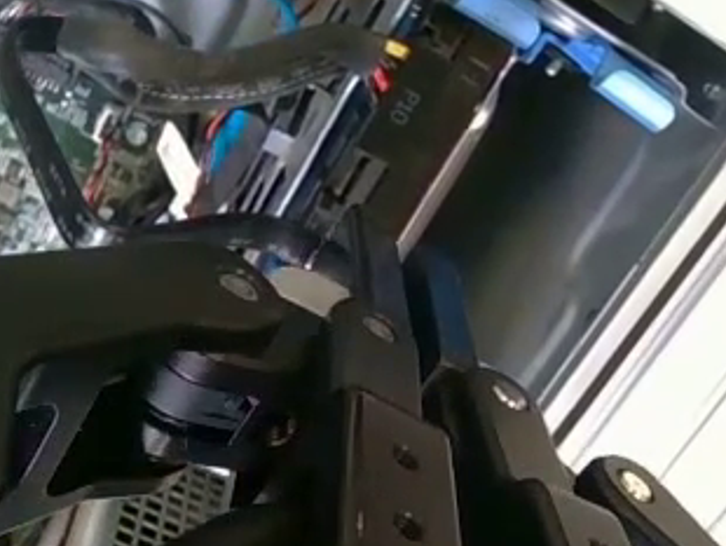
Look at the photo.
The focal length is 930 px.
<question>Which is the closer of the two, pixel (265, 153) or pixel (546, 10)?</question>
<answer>pixel (546, 10)</answer>
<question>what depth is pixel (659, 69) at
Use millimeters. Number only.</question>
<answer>184</answer>
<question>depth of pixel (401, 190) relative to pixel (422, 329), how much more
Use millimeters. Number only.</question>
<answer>49</answer>
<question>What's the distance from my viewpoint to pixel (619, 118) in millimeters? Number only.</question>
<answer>237</answer>
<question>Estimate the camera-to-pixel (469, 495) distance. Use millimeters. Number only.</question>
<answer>113</answer>
